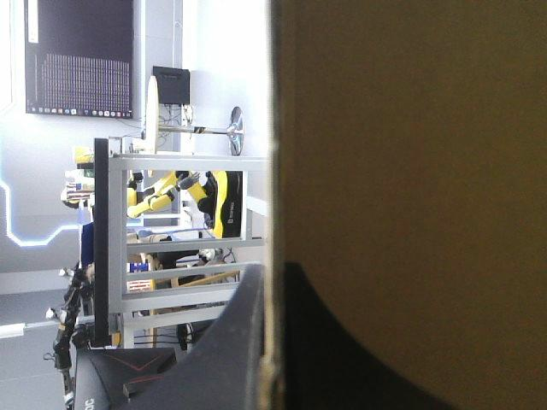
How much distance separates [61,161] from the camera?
13.064 feet

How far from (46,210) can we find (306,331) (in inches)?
174.66

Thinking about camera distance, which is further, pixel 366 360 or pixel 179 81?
pixel 179 81

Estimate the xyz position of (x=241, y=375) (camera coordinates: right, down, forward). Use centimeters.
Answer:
(-0.4, 3.0, 6.7)

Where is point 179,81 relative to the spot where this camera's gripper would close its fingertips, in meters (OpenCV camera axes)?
(-0.897, -1.052, 4.092)

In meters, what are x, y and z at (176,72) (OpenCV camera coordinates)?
(-0.925, -1.109, 4.196)

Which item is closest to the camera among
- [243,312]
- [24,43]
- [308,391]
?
[308,391]

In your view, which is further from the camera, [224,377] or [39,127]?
[39,127]

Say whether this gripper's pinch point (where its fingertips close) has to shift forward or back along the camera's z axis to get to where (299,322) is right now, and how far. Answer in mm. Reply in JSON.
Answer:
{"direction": "back", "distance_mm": 35}

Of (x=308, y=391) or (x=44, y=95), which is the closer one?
(x=308, y=391)

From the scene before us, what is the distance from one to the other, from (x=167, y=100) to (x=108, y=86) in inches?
21.32

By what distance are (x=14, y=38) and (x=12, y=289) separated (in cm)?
225.0

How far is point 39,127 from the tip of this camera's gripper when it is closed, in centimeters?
434.1

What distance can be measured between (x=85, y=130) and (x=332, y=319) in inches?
171.32

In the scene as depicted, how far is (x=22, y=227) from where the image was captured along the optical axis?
3932 millimetres

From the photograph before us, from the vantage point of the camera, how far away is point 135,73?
414.7 centimetres

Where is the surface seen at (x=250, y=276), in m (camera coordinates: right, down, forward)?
(-0.005, 0.023, 0.107)

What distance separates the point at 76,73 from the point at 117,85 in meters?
0.360

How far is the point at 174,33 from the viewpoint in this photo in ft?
13.879

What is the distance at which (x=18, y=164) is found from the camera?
3852 mm

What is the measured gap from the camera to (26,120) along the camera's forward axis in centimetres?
383.3

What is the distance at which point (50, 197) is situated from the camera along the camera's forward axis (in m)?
3.985

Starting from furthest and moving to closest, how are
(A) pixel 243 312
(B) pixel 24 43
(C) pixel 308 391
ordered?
(B) pixel 24 43 > (A) pixel 243 312 > (C) pixel 308 391

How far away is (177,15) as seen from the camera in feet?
13.860

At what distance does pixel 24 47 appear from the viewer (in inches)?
146.70

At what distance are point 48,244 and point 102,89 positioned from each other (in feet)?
5.106
